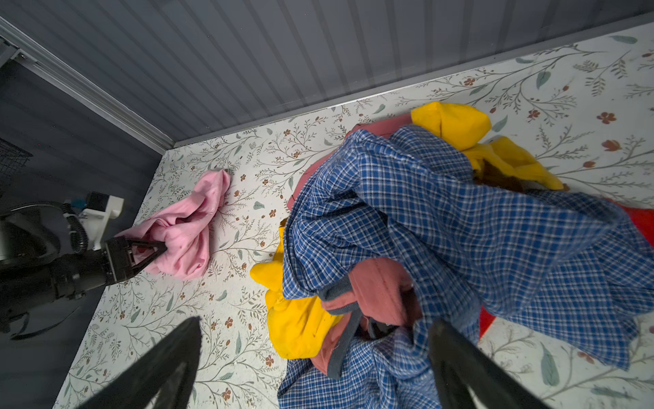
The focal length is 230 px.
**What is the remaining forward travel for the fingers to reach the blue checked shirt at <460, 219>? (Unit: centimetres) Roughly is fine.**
roughly 6 cm

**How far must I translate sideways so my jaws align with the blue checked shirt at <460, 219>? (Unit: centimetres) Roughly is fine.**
right by 10 cm

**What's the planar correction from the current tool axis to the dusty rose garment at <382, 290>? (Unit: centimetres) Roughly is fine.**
right by 6 cm / down by 6 cm

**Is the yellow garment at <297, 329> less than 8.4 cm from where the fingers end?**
no

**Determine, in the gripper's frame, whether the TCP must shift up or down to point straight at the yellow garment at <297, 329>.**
down

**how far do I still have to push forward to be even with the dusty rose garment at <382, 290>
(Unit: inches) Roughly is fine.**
roughly 3 in

